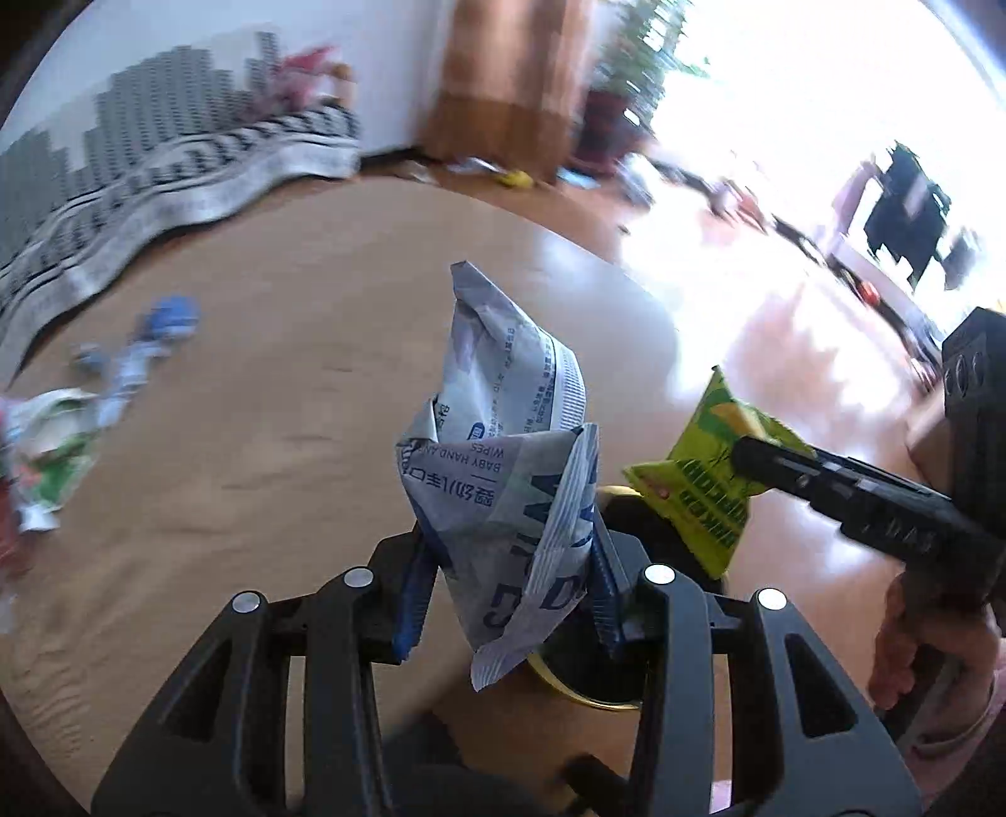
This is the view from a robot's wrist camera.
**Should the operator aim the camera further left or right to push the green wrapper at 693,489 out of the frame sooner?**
Left.

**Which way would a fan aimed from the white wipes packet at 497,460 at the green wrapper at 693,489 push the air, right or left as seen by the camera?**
Right.

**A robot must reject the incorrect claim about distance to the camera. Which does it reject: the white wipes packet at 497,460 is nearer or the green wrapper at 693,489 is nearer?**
The green wrapper is nearer.

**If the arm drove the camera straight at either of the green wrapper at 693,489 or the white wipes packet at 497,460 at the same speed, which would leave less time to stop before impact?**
The white wipes packet.

